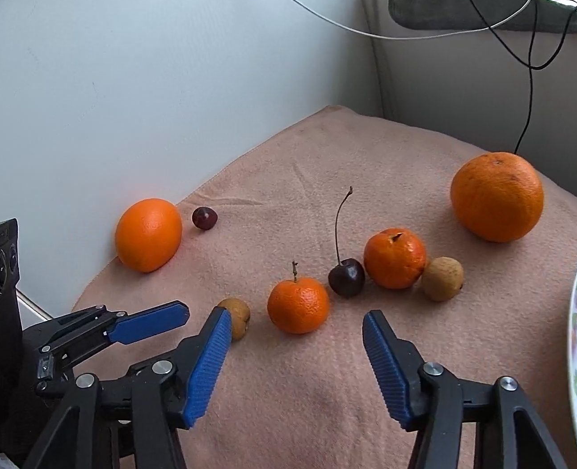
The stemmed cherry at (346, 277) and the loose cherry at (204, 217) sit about 0.152 m from each other.
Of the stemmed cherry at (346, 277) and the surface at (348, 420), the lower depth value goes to the surface at (348, 420).
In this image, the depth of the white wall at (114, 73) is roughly 0.188 m.
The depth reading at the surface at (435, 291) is 0.144 m.
